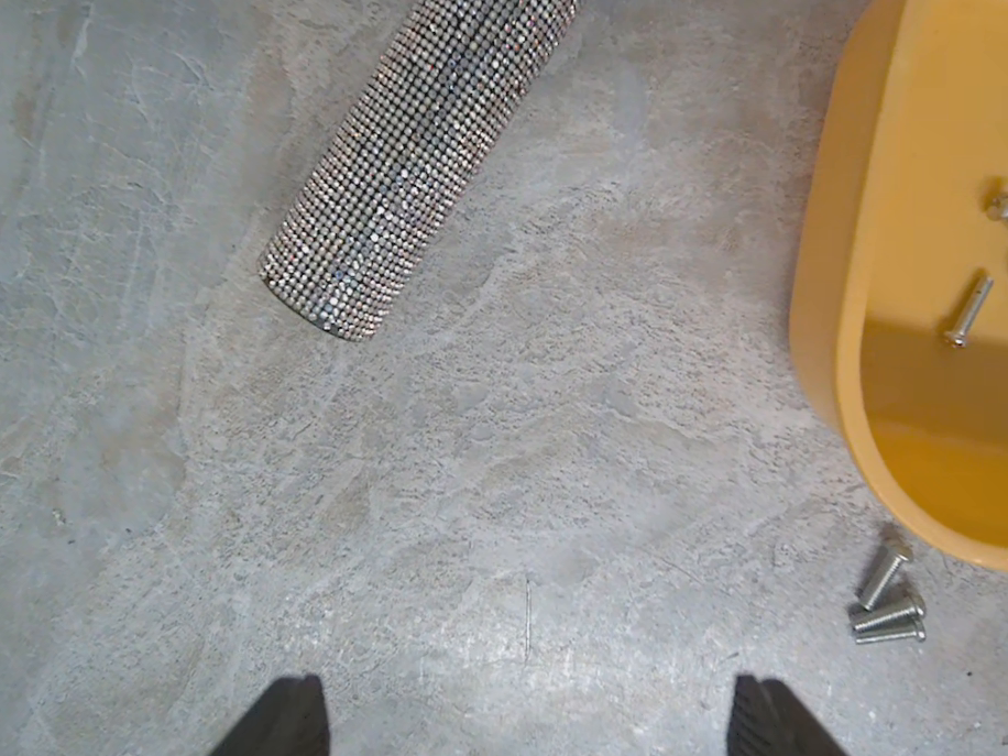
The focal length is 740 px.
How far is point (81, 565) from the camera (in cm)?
23.7
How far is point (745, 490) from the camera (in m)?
0.241
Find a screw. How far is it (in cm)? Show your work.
Location: (983, 283)
Opposite edges: (950, 345), (988, 275)
Span in pixels = sqrt((988 - 950)**2 + (345 - 275)**2) = 80 px
Physical span ~ 2.4 cm
Distance = focal length * physical span / span in pixels = 740 * 2.4 / 80 = 22.2 cm
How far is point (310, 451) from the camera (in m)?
0.236
